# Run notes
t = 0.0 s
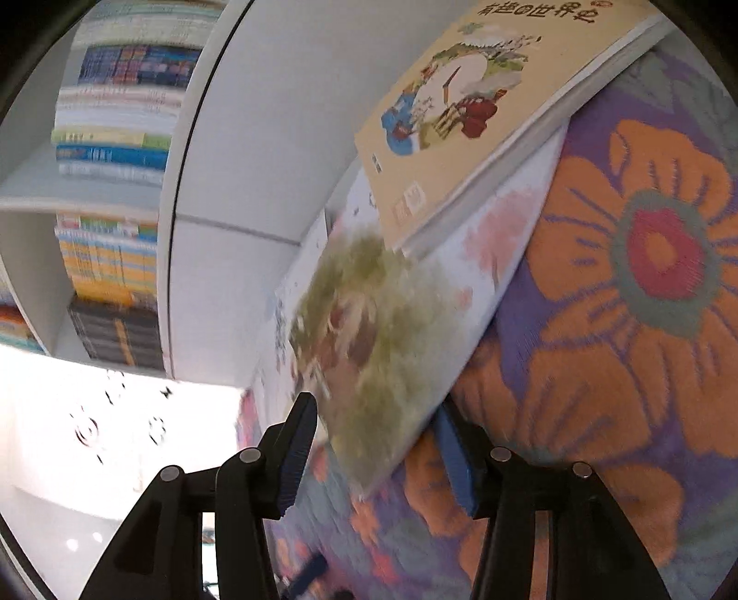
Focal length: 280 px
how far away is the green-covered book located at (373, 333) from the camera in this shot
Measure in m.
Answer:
Around 0.17 meters
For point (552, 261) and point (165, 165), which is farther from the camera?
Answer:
Point (165, 165)
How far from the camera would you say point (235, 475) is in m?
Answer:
Around 0.06 meters
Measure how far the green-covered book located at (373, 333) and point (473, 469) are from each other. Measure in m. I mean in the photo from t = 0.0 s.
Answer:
Around 0.11 meters
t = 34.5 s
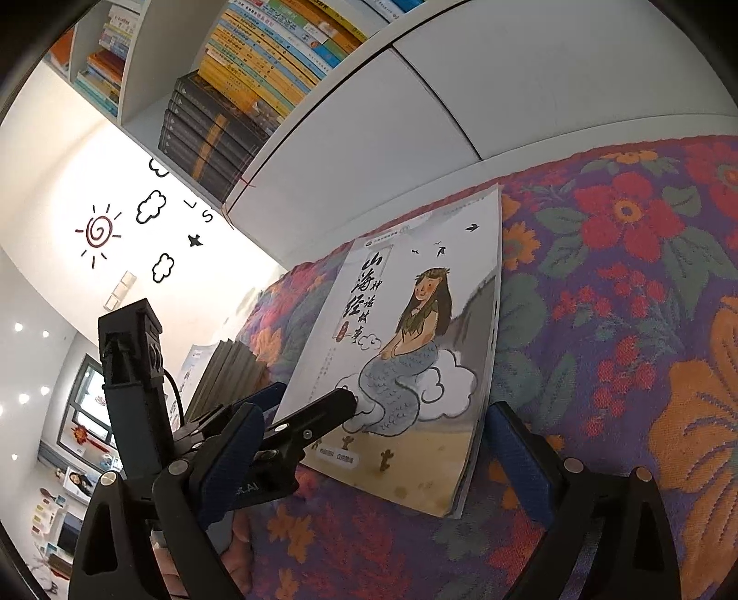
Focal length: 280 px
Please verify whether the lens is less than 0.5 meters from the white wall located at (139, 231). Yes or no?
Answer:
No
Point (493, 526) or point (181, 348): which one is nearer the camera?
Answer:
Point (493, 526)
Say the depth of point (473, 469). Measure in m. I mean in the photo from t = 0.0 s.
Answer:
Around 0.07 meters
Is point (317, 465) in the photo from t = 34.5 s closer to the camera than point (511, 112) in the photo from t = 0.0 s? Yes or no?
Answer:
No
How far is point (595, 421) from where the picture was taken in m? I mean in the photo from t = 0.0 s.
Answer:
Around 0.07 meters
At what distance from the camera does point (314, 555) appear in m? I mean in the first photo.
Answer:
Around 0.21 meters
